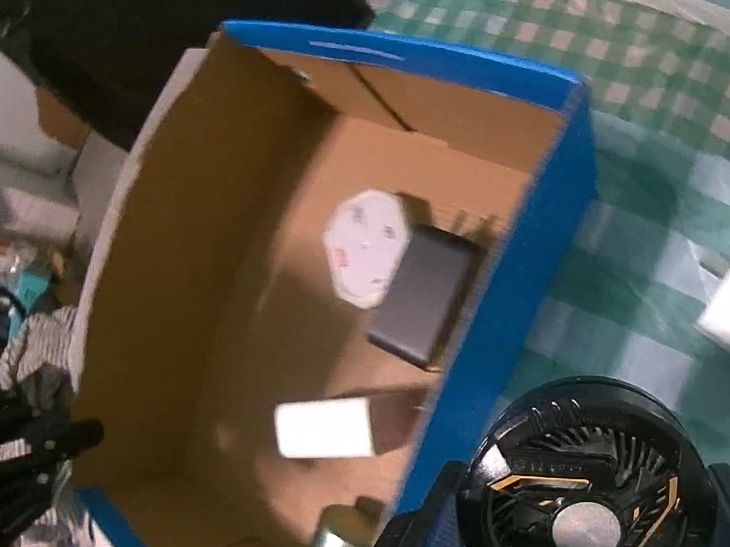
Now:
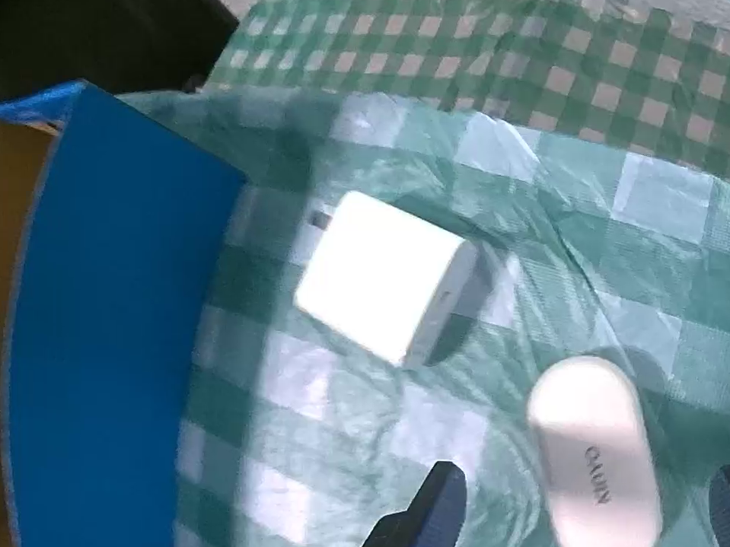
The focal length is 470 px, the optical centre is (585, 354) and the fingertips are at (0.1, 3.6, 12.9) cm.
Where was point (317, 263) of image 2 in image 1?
[719, 301]
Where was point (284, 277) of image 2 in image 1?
[649, 293]
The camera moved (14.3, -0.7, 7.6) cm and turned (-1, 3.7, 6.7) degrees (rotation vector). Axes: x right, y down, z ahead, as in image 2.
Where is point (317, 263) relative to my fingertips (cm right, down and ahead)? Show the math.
Match in image 1: (719, 301)
Lens distortion: too large to triangulate
Depth ≈ 14.5 cm
Right of the camera ≈ -9.5 cm
Down from the camera ≈ -3.2 cm
From the fingertips = (right, down, depth) - fingertips = (-9.5, -3.2, 14.5) - (0.1, 3.6, 12.9) = (-9.6, -6.8, 1.6) cm
Between the fingers? no
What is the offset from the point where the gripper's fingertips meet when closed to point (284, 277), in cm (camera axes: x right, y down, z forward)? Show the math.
Match in image 1: (649, 293)
Lens distortion: too large to triangulate
Depth ≈ 17.1 cm
Right of the camera ≈ -13.0 cm
Down from the camera ≈ -3.3 cm
From the fingertips = (right, down, depth) - fingertips = (-13.0, -3.3, 17.1) - (0.1, 3.6, 12.9) = (-13.1, -6.9, 4.2) cm
Between the fingers? no
